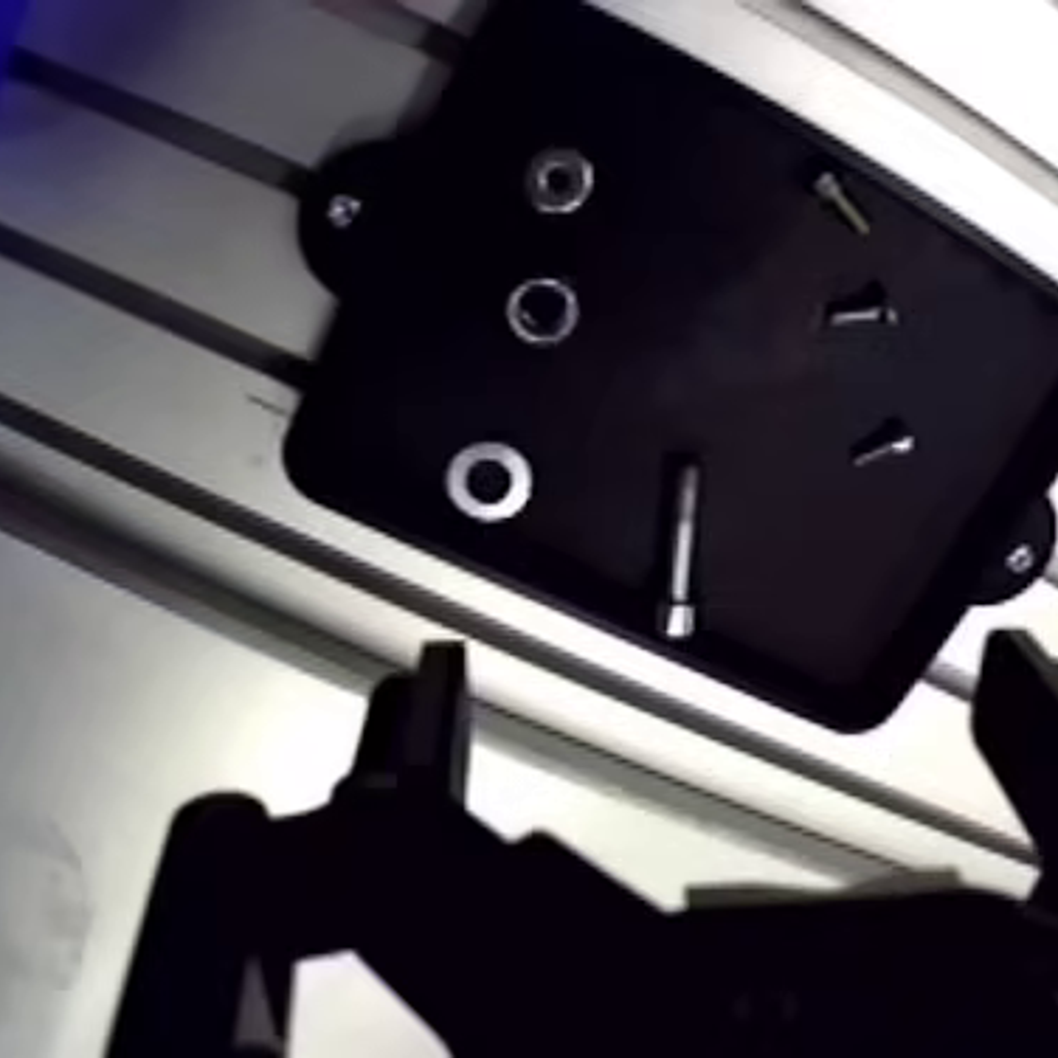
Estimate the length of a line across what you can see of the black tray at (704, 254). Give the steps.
Physical span ≈ 14.9 cm
Edge pixels: (548, 598), (798, 125)
Apparent span = √((798 - 548)² + (598 - 125)²) = 535 px
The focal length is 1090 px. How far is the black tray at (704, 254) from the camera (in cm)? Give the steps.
Depth = focal length · physical span / apparent span = 1090 · 14.9 / 535 = 30.4 cm
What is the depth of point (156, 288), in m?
0.285
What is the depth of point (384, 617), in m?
0.330
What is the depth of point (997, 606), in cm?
32.6
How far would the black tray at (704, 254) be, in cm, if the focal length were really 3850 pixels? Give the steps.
Depth = focal length · physical span / apparent span = 3850 · 14.9 / 535 = 107.2 cm
